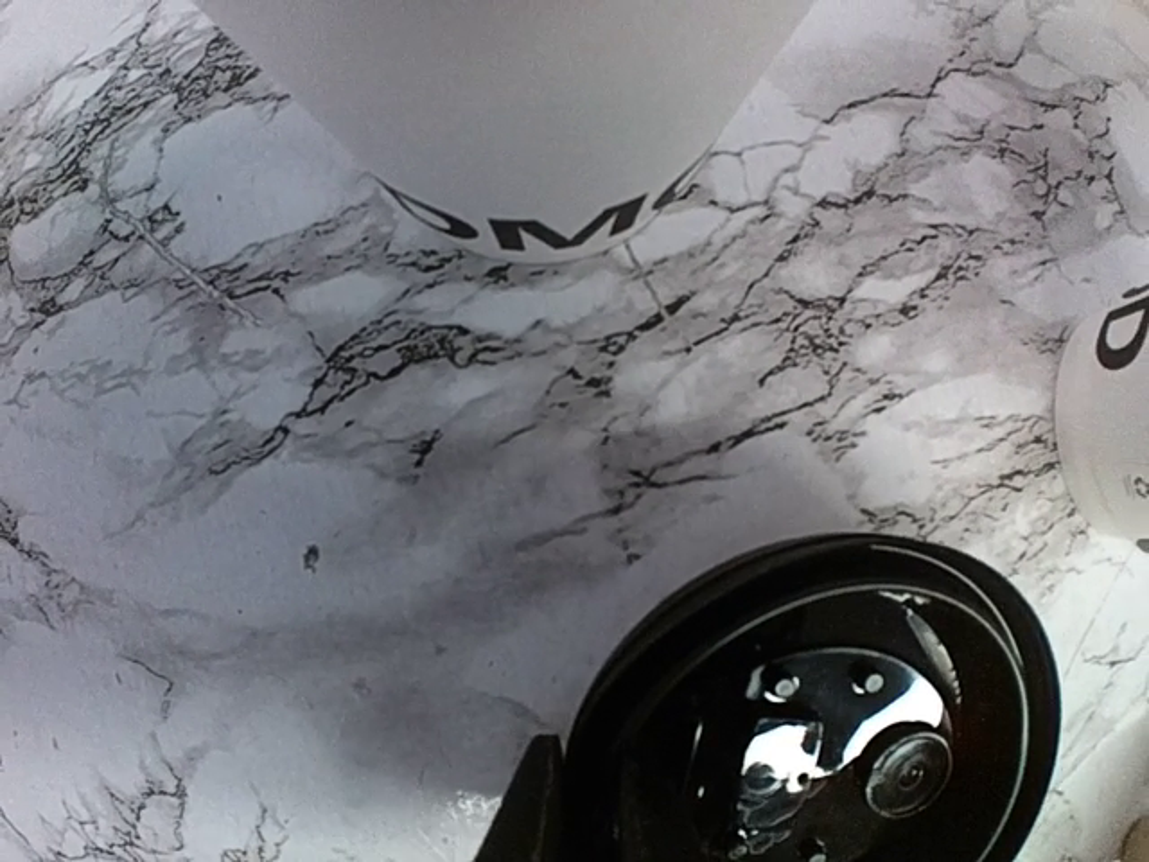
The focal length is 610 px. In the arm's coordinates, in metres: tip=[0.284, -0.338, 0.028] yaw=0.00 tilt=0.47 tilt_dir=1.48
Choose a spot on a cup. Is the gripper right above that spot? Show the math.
Cup: at (1103, 404)
Spot straight below the gripper: (591, 758)
Error right in the picture ≈ 0.110 m
Error up in the picture ≈ 0.059 m
Picture right, in the arm's axes = (cos(yaw), sin(yaw)) = (cos(0.00), sin(0.00)) = (1.000, 0.000)
Picture up, in the arm's axes = (-sin(yaw), cos(yaw)) = (0.000, 1.000)
Move = error right * picture right + error up * picture up = 0.110 * (1.000, 0.000) + 0.059 * (0.000, 1.000) = (0.110, 0.059) m
Target = tip + move = (0.284, -0.338) + (0.110, 0.059) = (0.394, -0.279) m
Distance to move = sqrt(0.110^2 + 0.059^2) = 0.125 m
Lined up (within 0.02 m)? 0.125 >= 0.02, so no
